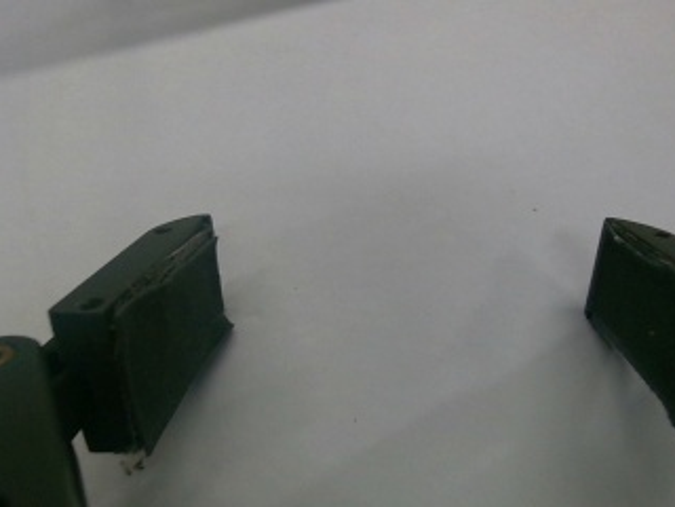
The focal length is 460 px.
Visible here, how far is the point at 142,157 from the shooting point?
13.4cm

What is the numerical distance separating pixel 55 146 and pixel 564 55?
0.166 metres

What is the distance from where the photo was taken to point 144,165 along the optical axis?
0.133 metres

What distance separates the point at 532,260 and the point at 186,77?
0.401 ft

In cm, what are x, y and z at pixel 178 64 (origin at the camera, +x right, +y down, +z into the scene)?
(-5.3, -6.3, 15.8)

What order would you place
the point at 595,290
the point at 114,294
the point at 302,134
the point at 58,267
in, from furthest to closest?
the point at 302,134
the point at 58,267
the point at 595,290
the point at 114,294

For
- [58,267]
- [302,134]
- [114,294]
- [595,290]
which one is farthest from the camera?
[302,134]

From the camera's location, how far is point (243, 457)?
0.089 metres

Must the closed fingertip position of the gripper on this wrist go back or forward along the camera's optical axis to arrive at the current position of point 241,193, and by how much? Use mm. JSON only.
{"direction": "forward", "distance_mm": 19}

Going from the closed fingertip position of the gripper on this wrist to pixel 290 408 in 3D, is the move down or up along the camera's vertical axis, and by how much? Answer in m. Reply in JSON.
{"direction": "down", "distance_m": 0.036}

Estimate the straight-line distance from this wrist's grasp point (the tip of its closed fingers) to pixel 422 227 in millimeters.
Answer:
13

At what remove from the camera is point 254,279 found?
0.363 ft

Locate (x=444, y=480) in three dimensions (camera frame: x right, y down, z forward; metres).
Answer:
(0.020, 0.043, 0.085)

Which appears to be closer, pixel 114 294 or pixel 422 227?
pixel 114 294

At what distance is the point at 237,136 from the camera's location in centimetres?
13.8

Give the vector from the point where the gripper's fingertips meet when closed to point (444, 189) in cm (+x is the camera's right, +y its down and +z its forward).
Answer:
(1.5, -1.3, 1.7)

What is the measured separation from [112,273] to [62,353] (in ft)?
0.044

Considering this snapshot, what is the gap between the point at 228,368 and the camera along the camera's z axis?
9.9 cm

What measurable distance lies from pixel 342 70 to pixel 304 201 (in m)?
0.057

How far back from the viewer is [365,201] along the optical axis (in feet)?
0.401

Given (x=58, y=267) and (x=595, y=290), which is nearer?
(x=595, y=290)

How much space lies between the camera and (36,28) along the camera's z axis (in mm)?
172

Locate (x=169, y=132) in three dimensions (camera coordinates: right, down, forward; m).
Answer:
(-0.049, -0.036, 0.140)

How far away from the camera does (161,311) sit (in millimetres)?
73

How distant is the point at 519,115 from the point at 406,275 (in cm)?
7.0

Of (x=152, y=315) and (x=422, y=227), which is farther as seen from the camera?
(x=422, y=227)

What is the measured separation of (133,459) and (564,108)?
0.485 ft
